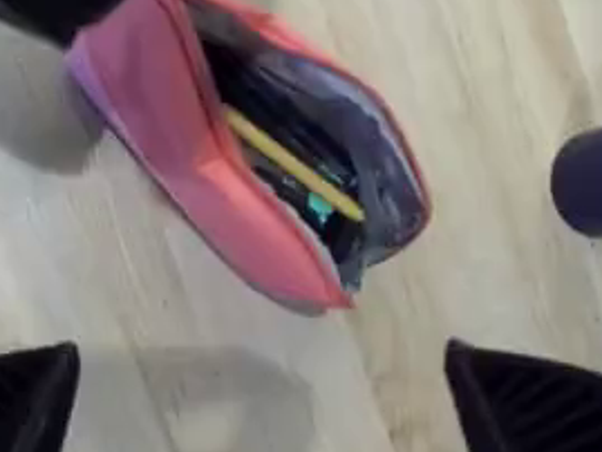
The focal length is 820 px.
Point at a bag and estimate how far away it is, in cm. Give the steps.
Location: (265, 137)
Edges: (172, 196), (316, 52)
Size in the image = sqrt((316 - 172)^2 + (196 - 52)^2) = 204 px
Actual size ≈ 11.4 cm
Depth = focal length * actual size / size in the image = 820 * 11.4 / 204 = 45.8 cm
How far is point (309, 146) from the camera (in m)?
0.491
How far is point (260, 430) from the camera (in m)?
0.515
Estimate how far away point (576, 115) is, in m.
0.574
